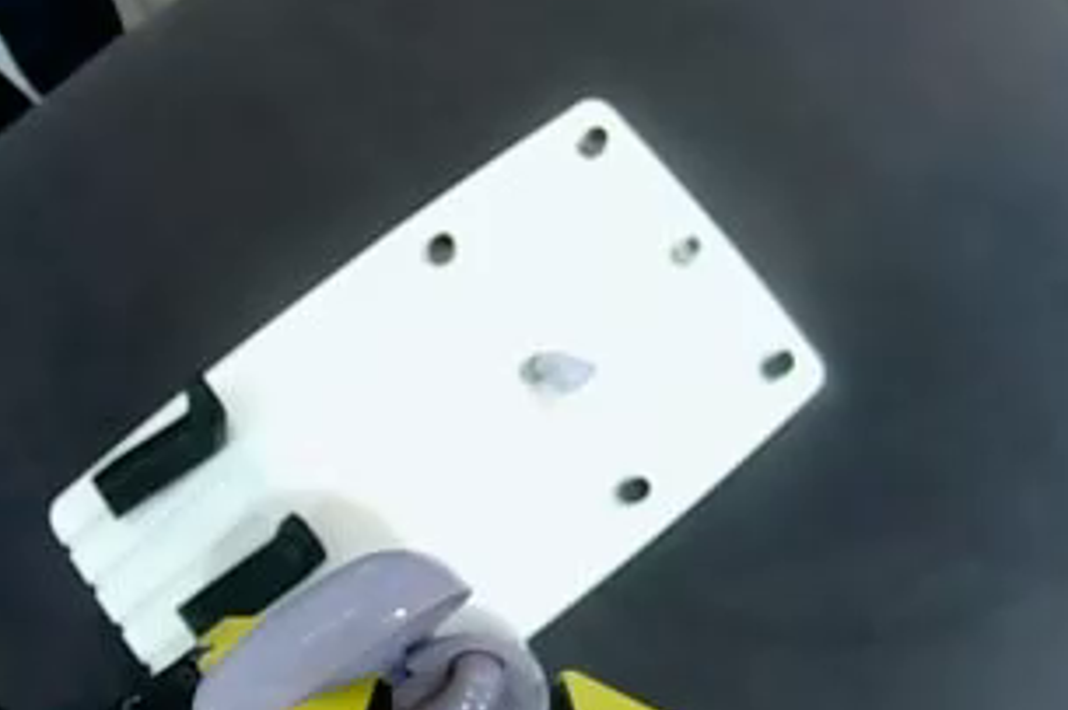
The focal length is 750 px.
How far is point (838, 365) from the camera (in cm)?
29.6
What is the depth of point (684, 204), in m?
0.296
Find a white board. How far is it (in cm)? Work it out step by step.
Location: (551, 361)
Edges: (316, 289), (559, 615)
Size in the image = √((559 - 316)² + (615 - 289)²) = 407 px
Actual size ≈ 15.8 cm
Depth = focal length · actual size / size in the image = 750 · 15.8 / 407 = 29.1 cm
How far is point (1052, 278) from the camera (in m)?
0.306
